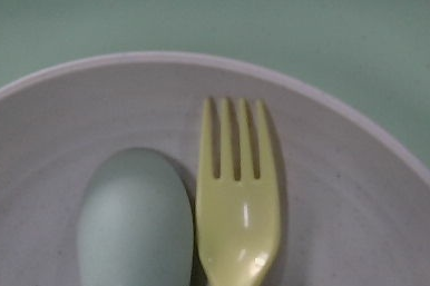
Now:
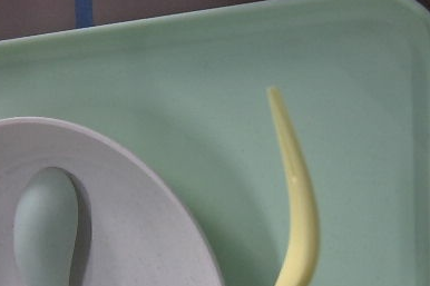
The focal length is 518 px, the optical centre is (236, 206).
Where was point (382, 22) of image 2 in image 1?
out of view
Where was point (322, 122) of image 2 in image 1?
out of view
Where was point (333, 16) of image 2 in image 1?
out of view
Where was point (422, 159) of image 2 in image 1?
out of view
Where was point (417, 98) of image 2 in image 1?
out of view
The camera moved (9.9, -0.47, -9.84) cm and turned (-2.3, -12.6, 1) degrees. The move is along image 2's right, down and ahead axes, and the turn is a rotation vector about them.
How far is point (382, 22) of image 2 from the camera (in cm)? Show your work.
Same point in image 1: out of view, so can't triangulate
Estimated depth: about 20.2 cm
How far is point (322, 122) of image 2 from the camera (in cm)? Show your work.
Same point in image 1: out of view, so can't triangulate
Estimated depth: about 21.6 cm
